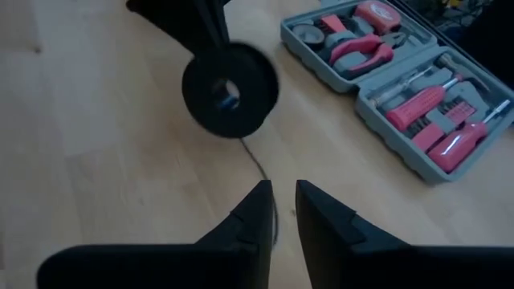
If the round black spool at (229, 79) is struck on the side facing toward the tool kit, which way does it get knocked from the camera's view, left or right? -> Left
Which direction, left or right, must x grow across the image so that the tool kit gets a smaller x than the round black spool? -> Left
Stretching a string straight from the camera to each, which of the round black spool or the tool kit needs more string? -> The tool kit
